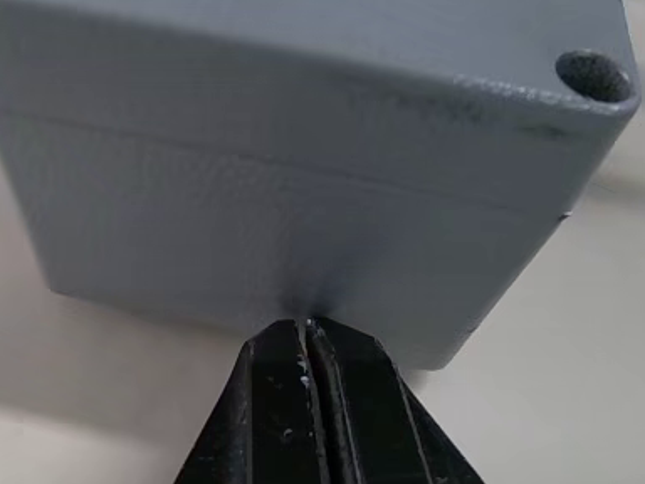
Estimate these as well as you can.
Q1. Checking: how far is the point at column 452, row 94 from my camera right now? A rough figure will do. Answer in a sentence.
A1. From where the picture was taken, the point at column 452, row 94 is about 66 mm away.

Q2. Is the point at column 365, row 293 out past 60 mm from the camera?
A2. Yep

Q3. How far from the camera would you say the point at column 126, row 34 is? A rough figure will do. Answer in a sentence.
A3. The point at column 126, row 34 appears at a camera distance of 64 mm.

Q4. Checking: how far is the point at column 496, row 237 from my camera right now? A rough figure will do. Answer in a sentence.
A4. The depth of the point at column 496, row 237 is 80 mm.

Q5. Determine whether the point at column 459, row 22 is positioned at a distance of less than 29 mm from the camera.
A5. Nope

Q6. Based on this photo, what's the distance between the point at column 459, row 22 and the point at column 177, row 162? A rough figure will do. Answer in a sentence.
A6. A straight line from the point at column 459, row 22 to the point at column 177, row 162 would be 33 mm long.

